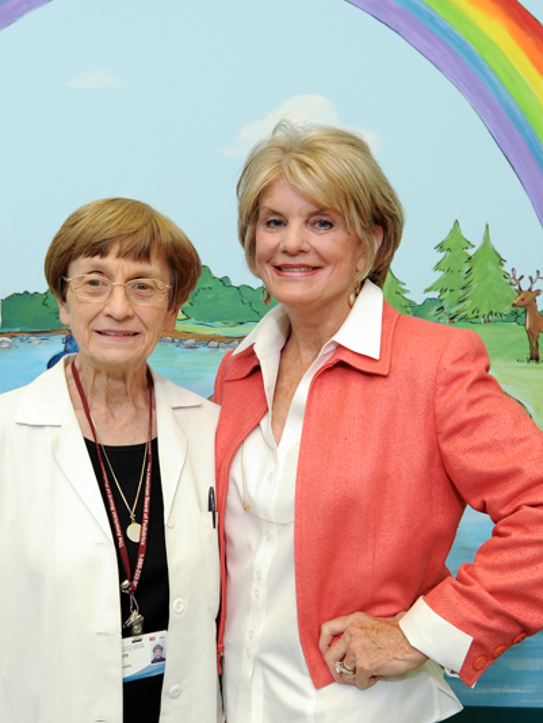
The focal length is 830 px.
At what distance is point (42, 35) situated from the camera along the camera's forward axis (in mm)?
2526

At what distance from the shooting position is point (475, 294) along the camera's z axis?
2669mm

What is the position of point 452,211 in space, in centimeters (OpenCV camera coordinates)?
(56, -46, 266)

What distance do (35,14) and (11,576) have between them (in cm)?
178

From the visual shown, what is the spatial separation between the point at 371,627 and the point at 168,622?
37 cm

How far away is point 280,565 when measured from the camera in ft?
4.96

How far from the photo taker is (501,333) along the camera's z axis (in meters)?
2.69

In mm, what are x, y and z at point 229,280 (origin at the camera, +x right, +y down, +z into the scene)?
(-133, -252, 2643)

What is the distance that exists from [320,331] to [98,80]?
1.32 m

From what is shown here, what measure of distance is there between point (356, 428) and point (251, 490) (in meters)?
0.24

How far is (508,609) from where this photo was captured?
1420 millimetres

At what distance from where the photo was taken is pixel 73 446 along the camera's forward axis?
1.53 m

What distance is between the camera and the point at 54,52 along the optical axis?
2.53m

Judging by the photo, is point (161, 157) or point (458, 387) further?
point (161, 157)

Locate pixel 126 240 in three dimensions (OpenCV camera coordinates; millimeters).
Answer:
(-272, -226, 1567)

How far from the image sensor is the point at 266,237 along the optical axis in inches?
63.4

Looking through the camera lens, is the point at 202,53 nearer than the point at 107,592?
No

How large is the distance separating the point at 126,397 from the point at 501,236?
1493mm

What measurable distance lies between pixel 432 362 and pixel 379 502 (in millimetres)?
267

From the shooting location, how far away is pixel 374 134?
263 cm

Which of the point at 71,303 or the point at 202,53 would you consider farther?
the point at 202,53
